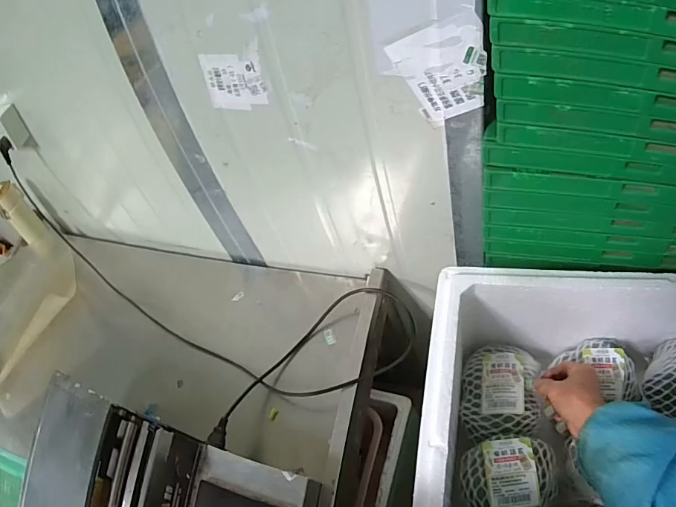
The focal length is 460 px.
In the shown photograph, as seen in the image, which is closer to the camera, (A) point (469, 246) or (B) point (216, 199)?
(A) point (469, 246)

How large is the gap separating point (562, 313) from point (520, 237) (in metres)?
0.109

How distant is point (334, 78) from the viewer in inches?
17.96

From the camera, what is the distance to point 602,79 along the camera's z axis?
32.3cm

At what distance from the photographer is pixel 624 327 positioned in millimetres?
506

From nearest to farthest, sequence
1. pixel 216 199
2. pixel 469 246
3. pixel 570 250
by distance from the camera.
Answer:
pixel 570 250 < pixel 469 246 < pixel 216 199

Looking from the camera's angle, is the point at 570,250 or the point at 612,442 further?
the point at 570,250

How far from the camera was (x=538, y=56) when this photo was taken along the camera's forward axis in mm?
335

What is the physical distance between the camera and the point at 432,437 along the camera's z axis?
407 millimetres

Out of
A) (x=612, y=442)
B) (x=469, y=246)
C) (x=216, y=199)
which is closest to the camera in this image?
(x=612, y=442)

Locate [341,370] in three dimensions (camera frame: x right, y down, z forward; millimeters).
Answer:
(-1, 169, 656)

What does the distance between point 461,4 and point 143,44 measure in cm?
39.8

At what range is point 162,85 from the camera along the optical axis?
1.801 ft

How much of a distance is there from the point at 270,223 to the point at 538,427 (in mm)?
492

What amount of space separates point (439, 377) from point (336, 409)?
0.226 metres

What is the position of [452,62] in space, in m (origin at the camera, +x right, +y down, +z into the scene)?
(0.100, -0.179, 0.392)

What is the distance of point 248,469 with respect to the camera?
532mm

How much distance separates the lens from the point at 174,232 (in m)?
0.878

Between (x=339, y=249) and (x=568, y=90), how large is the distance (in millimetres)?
461

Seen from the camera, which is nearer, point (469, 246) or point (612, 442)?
point (612, 442)

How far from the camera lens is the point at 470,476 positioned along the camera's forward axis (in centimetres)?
45.4

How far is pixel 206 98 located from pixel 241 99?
5.5 centimetres

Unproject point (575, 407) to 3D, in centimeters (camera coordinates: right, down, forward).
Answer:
(24.1, 17.1, 42.0)
